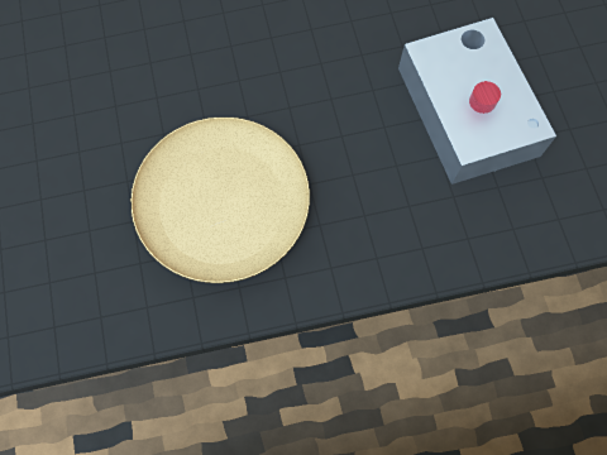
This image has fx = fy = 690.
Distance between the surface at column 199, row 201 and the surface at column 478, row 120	36.8 centimetres
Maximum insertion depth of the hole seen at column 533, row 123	0.5 centimetres
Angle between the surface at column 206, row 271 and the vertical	60 deg
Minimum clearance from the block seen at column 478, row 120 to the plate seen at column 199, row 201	17.8 centimetres
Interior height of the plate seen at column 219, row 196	2.7 centimetres
